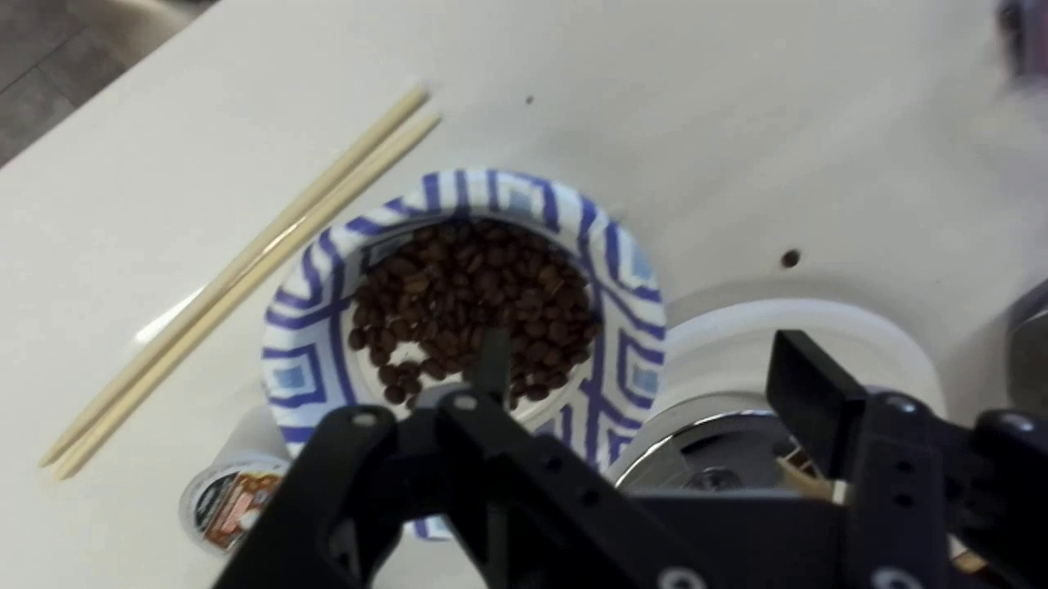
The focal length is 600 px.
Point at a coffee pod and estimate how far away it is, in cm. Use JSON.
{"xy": [238, 503], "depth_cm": 22.1}
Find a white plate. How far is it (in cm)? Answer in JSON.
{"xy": [778, 314], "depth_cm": 26.5}
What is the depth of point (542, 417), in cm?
27.5
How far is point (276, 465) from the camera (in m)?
0.22
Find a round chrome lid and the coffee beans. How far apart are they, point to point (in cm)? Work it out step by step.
Round chrome lid: pixel (712, 442), depth: about 30.4 cm
Coffee beans: pixel (483, 287), depth: about 23.2 cm
Offset across the image: about 13.5 cm
Depth offset = 30.4 - 23.2 = 7.2 cm
Distance = sqrt(offset across the image^2 + depth offset^2) = sqrt(13.5^2 + 7.2^2) = 15.3 cm
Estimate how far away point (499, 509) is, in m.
0.10
